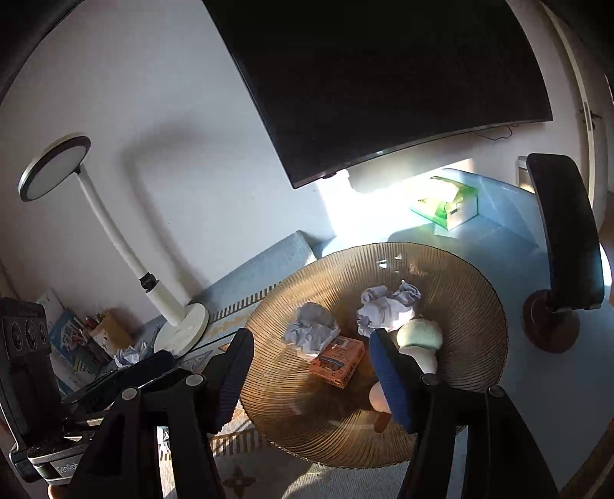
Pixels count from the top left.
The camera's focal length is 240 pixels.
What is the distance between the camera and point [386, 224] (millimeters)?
About 483 mm
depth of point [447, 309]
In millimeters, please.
About 230 mm
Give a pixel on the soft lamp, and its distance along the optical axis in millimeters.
[115, 234], 342 mm
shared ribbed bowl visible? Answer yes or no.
Yes
